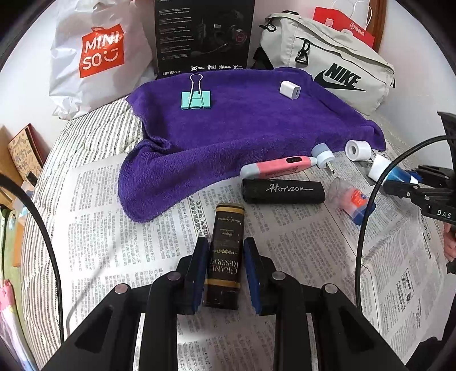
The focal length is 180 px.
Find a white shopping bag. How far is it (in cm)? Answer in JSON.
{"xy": [110, 72], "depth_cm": 19.6}
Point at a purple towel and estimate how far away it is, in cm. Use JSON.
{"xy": [165, 168], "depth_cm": 12.0}
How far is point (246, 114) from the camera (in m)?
0.218
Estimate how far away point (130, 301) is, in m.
0.059
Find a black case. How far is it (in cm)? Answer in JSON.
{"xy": [257, 191], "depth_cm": 14.2}
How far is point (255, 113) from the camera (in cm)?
22.2
